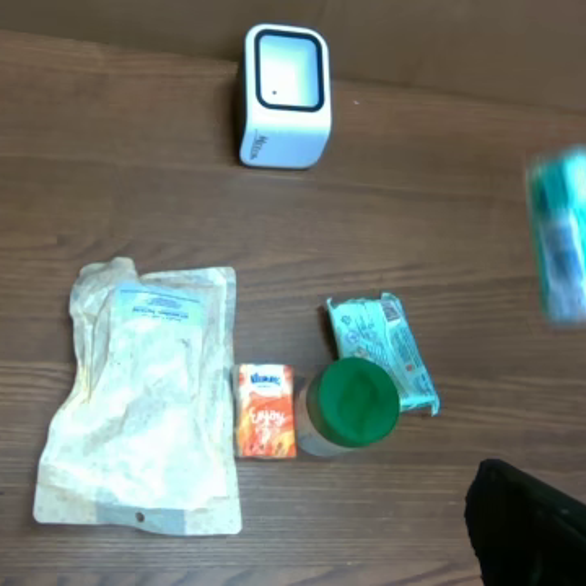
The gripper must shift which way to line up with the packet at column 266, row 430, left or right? right
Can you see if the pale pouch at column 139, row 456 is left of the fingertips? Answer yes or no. yes
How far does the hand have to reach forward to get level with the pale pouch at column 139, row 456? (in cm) around 23.9 cm
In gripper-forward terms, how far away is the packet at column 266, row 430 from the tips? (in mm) around 268 mm
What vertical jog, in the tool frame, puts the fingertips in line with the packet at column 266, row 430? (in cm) down 21.7 cm
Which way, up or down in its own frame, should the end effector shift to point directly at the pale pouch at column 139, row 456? down
